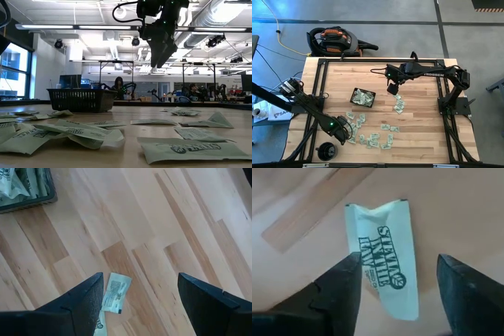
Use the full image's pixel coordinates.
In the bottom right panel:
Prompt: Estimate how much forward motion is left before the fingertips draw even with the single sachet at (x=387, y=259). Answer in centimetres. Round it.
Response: 1

